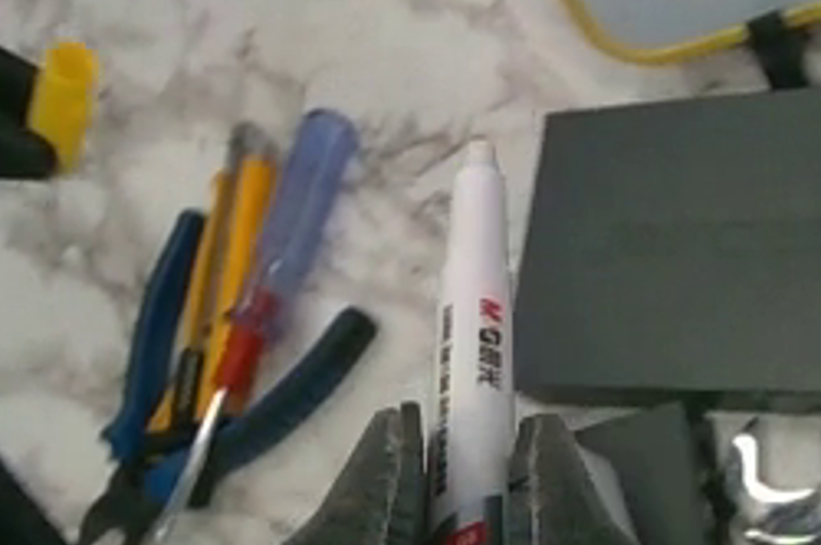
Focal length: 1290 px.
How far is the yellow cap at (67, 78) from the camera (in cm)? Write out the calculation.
Real span ~ 2.2 cm
Opposite edges: (52, 143), (76, 44)
Apparent span = sqrt((76 - 52)**2 + (143 - 44)**2) = 102 px
Distance = focal length * real span / apparent span = 1290 * 2.2 / 102 = 27.8 cm
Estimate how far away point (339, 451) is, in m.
0.476
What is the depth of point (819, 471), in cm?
38.0
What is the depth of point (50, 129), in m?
0.278
